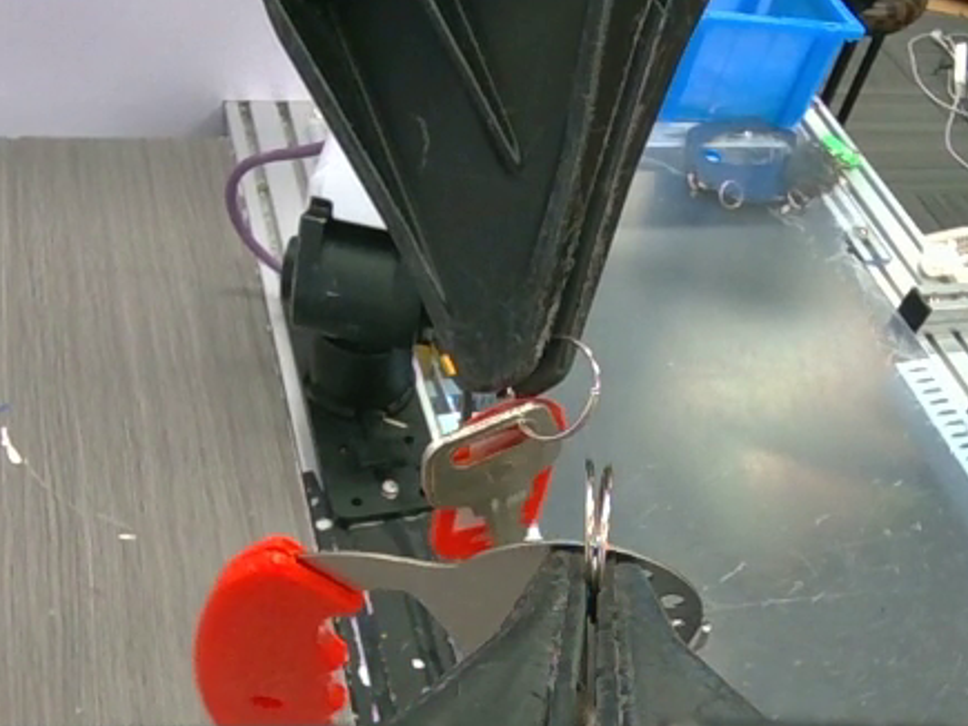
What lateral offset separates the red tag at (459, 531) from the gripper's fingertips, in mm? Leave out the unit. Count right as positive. -24
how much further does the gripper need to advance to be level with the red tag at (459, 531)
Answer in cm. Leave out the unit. 2.1
